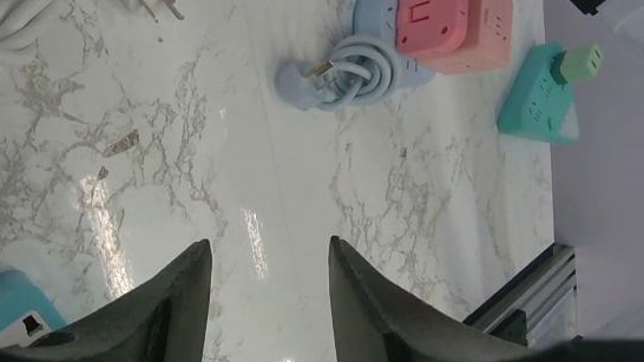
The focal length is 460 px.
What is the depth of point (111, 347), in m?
0.066
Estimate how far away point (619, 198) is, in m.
0.698
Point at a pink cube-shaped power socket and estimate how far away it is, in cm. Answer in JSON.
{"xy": [433, 13], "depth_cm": 36.1}
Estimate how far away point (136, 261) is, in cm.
29.4
